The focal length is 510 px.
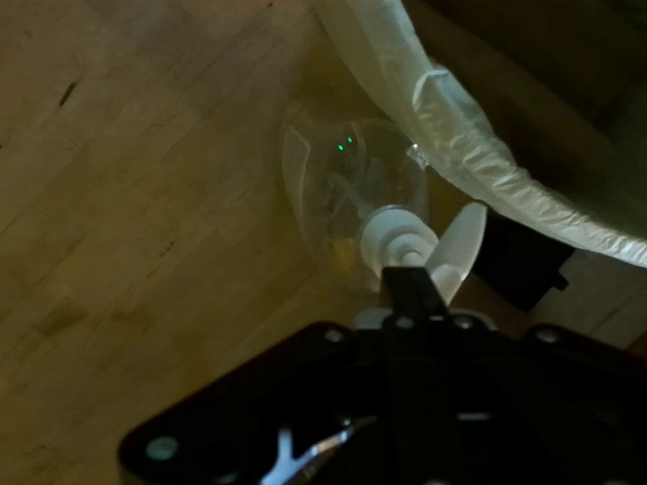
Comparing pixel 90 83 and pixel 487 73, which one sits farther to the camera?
pixel 90 83

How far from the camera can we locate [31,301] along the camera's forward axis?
0.423 metres

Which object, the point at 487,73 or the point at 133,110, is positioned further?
the point at 133,110

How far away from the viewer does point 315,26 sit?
0.392 meters

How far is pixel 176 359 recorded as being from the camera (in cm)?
46.4

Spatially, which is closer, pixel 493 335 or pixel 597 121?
pixel 493 335

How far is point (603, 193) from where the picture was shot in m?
0.303

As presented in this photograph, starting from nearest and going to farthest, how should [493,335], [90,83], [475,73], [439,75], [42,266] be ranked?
[493,335], [439,75], [475,73], [90,83], [42,266]

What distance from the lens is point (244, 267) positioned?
0.447m

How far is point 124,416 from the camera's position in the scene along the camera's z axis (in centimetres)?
47.4

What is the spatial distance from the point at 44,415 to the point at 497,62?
469 millimetres

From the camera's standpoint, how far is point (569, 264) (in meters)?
0.503

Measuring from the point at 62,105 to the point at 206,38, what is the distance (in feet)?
0.393

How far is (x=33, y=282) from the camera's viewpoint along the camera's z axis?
1.373 feet

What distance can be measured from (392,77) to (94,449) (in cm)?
45.2

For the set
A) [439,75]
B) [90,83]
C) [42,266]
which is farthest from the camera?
[42,266]

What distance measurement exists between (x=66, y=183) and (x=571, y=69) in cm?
37.2

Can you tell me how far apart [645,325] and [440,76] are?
18.44 inches

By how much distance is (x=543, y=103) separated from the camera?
0.289m

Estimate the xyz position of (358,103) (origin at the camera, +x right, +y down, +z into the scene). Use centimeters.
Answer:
(2.8, -11.4, 41.7)

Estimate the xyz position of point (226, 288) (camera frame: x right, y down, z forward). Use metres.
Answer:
(-0.086, 0.040, 0.450)

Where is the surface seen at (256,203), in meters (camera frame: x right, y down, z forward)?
(-0.057, -0.033, 0.429)

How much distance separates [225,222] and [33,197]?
151 millimetres
